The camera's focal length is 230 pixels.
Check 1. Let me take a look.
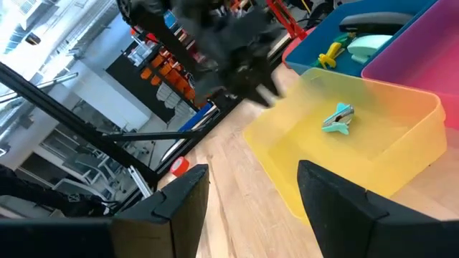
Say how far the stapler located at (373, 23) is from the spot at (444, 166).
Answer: 281 millimeters
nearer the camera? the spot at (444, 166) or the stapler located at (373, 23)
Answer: the spot at (444, 166)
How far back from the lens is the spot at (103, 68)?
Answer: 4423 millimeters
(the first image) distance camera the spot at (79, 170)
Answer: 3686 millimeters
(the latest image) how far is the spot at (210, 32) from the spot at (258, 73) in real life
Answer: 93 millimeters
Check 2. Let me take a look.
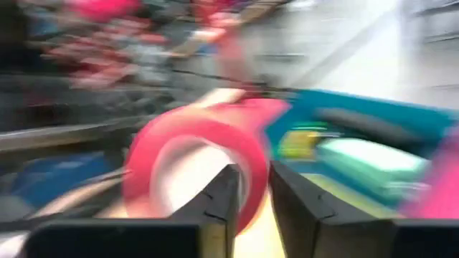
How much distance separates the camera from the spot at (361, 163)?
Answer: 306 millimeters
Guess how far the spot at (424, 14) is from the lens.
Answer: 2099 millimeters
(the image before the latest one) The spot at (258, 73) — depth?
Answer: 360 millimeters
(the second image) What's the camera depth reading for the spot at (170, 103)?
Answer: 2226 millimeters
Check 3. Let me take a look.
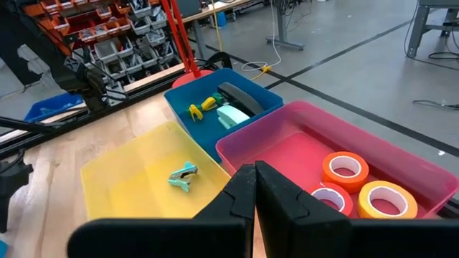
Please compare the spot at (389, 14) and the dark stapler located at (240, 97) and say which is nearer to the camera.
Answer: the dark stapler located at (240, 97)
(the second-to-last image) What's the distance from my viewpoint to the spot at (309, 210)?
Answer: 62 millimeters
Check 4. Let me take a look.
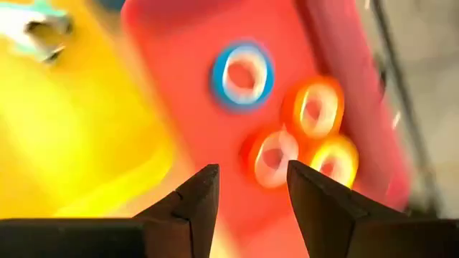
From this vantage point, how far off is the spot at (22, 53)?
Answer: 188 millimeters
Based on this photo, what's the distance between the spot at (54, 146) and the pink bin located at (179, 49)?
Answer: 140 millimeters
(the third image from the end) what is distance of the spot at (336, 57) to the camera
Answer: 2539 millimeters
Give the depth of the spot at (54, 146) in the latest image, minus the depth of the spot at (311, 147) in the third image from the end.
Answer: -207 millimeters
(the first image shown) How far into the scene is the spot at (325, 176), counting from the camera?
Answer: 85 millimeters
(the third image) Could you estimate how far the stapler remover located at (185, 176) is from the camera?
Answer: 414 millimeters
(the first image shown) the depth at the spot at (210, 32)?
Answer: 329 millimeters
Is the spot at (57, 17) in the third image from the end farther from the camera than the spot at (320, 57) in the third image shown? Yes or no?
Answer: no
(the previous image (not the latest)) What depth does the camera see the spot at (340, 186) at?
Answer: 321 millimeters
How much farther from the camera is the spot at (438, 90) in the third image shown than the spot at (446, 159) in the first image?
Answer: 1491 millimeters
